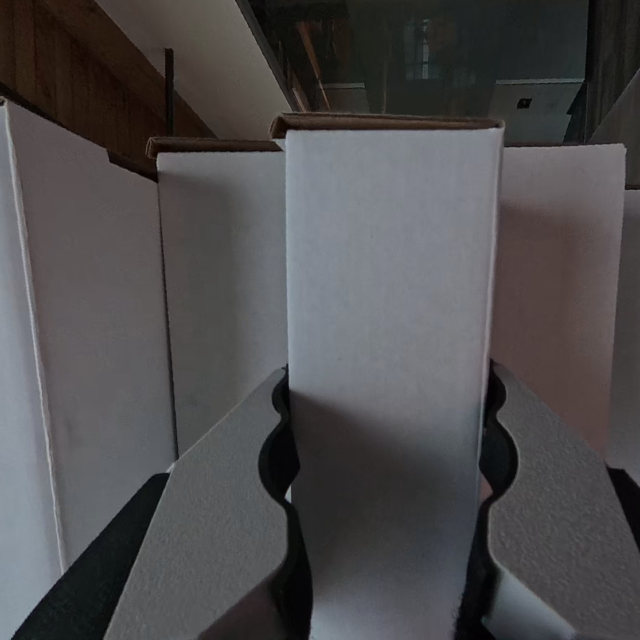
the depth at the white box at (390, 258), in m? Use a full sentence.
From the viewpoint of this photo, the white box at (390, 258) is 0.111 m away.
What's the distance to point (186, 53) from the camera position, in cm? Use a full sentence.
Looking through the camera, point (186, 53) is about 337.6 cm away.
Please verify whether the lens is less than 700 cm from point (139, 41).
yes
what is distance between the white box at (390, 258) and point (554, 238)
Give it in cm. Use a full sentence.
The Euclidean distance from the white box at (390, 258) to point (554, 238) measures 10.3 cm.
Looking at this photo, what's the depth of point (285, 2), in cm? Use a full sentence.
Seen from the camera, point (285, 2) lies at a depth of 468.2 cm.
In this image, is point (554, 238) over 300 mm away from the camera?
no
